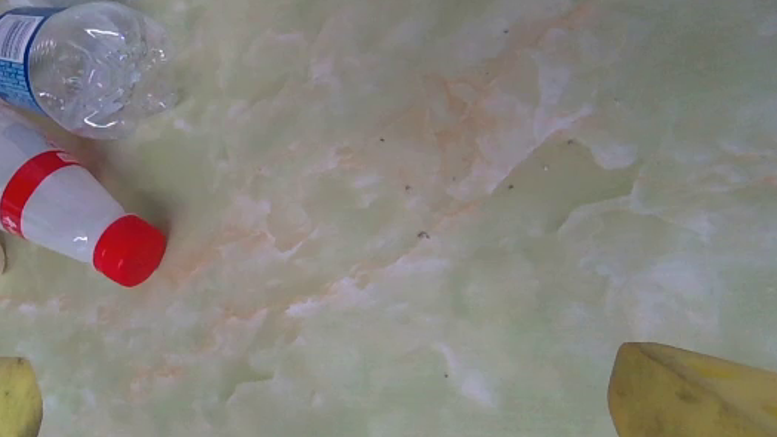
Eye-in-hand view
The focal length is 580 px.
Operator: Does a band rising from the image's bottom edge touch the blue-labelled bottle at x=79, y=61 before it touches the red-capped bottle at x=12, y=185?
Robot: no
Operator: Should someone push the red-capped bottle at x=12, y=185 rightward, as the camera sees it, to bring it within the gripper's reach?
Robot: yes
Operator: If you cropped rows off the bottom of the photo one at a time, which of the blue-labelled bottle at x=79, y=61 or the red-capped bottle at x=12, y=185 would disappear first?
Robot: the red-capped bottle
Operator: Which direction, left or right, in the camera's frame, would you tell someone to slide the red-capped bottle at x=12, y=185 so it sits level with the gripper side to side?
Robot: right
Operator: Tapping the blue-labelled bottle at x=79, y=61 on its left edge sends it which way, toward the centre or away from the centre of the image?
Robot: toward the centre
